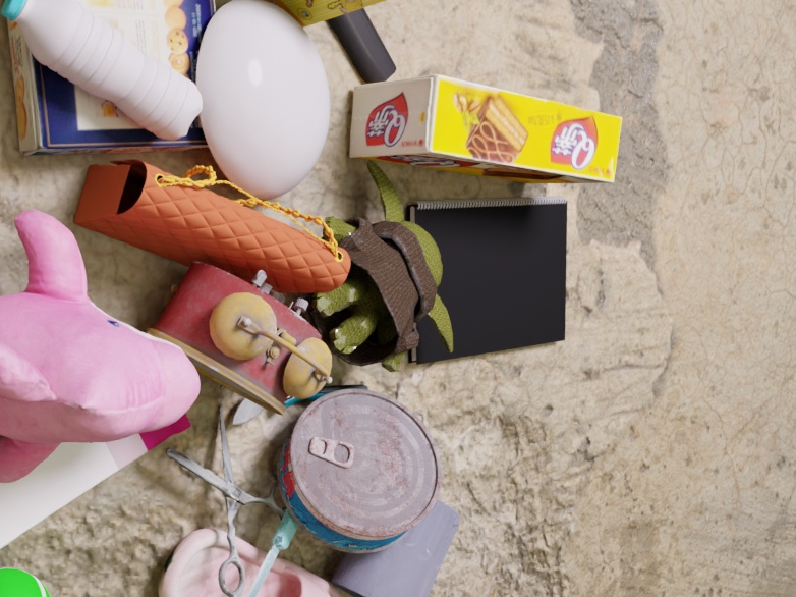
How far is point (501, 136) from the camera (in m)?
0.791
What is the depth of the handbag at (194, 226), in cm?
67.9
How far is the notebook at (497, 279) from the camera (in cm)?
91.0
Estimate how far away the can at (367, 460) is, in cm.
77.5
